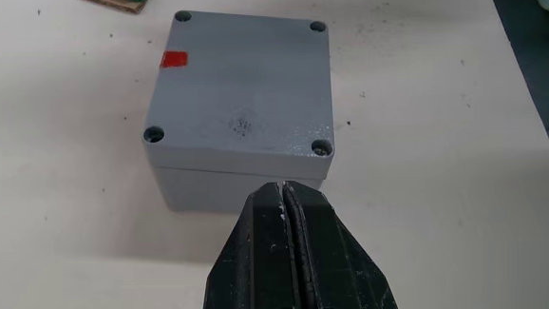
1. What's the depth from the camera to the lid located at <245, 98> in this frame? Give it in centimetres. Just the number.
14.7
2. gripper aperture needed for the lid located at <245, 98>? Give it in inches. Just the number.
2.7
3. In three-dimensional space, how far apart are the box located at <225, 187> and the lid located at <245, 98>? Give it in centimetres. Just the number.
3.8
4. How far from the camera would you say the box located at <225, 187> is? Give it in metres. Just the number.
0.156
